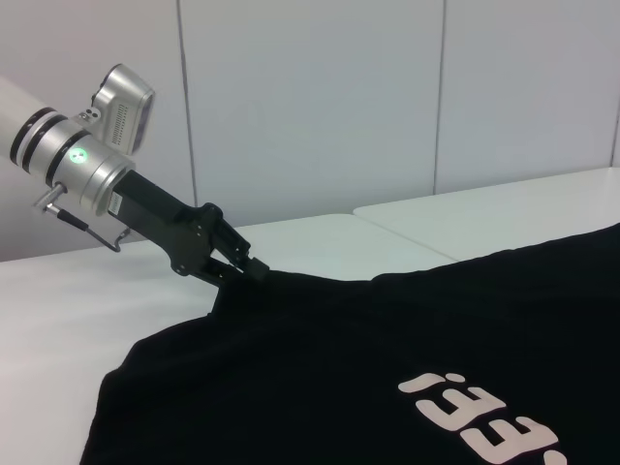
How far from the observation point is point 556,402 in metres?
0.394

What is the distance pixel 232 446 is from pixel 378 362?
0.443 feet

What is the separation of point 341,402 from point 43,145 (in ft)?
1.119

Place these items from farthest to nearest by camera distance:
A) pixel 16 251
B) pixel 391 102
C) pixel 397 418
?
pixel 391 102
pixel 16 251
pixel 397 418

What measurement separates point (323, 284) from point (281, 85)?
0.370m

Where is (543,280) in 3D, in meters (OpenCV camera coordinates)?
(0.231, 0.047, 0.598)

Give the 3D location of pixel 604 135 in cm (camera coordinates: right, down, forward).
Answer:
(52.9, -18.2, 109.0)

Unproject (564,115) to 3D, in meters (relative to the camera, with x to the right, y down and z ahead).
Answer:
(0.437, -0.208, 1.043)

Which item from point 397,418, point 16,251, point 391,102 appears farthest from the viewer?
point 391,102

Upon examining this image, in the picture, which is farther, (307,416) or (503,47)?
(503,47)

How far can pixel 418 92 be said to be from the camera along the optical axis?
3.032 feet

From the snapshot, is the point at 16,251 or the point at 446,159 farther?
the point at 446,159

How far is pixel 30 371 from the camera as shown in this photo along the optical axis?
0.458 m

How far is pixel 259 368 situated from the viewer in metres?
0.436

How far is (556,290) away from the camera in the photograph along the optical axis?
57.6 centimetres

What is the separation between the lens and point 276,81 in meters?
0.839

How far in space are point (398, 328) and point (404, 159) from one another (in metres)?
0.500

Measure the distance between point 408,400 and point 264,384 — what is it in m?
0.100

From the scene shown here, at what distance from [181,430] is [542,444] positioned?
0.219 metres

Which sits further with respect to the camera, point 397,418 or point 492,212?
point 492,212

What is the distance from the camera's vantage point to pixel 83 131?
53.9 centimetres

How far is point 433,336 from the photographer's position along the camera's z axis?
19.11 inches

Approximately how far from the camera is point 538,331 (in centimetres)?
49.3
